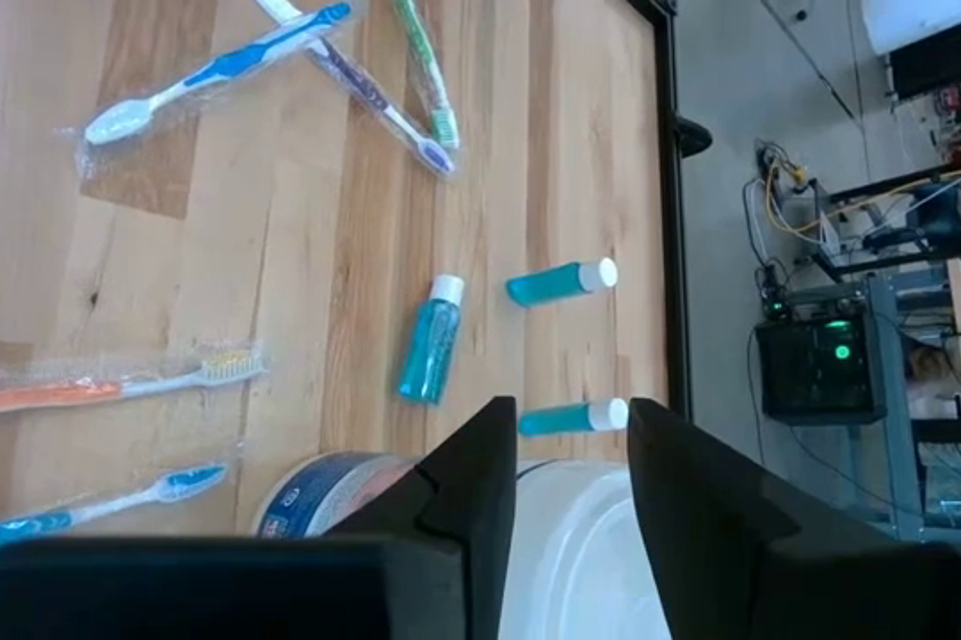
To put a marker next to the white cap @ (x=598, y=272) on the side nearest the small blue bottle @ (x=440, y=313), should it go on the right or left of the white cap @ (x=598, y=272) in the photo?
left
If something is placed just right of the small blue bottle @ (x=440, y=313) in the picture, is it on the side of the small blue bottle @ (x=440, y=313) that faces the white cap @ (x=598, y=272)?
yes
